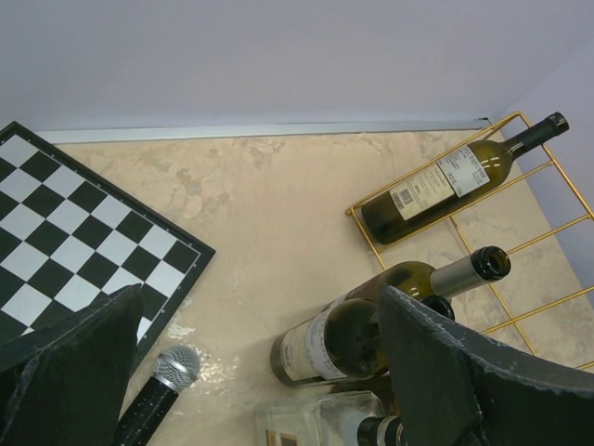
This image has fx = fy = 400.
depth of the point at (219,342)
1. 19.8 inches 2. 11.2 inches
1

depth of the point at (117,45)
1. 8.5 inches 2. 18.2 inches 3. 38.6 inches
2

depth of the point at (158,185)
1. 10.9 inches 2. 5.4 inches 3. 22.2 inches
3

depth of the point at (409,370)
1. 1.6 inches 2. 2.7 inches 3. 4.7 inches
3

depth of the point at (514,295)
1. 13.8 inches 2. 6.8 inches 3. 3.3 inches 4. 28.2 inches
4

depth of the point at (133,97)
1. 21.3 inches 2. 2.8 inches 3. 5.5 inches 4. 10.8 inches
1

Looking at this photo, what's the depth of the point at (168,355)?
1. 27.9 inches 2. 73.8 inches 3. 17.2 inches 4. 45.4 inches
3

